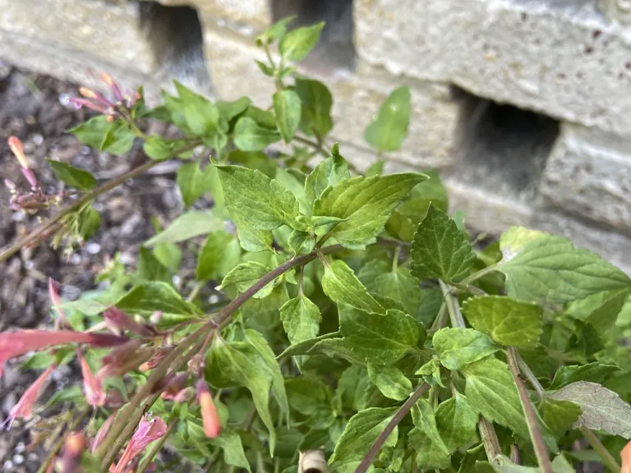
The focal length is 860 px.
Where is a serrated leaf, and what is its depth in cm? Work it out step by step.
Location: (364, 205)
Endpoints: (329, 233), (423, 174)
Size in the image = √((423 - 329)² + (233 - 174)²) = 111 px
Actual size ≈ 3.9 cm
Depth = focal length · actual size / size in the image = 860 · 3.9 / 111 = 30.2 cm
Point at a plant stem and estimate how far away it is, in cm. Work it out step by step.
Location: (529, 412)
Endpoints: (508, 346), (547, 471)
Size in the image = √((547 - 508)² + (471 - 346)²) = 131 px
Actual size ≈ 4.1 cm
Depth = focal length · actual size / size in the image = 860 · 4.1 / 131 = 26.9 cm
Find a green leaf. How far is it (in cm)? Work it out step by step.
Location: (559, 272)
Endpoints: (499, 267), (628, 277)
Size in the image = √((628 - 499)² + (277 - 267)²) = 129 px
Actual size ≈ 5.0 cm
Depth = focal length · actual size / size in the image = 860 · 5.0 / 129 = 33.3 cm
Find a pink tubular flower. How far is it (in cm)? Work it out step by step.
Location: (90, 383)
Endpoints: (77, 348), (99, 405)
Size in the image = √((99 - 77)² + (405 - 348)²) = 61 px
Actual size ≈ 1.8 cm
Depth = focal length · actual size / size in the image = 860 · 1.8 / 61 = 25.4 cm
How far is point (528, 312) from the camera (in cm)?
28.0
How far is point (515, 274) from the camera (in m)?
0.342
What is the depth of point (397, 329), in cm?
31.0
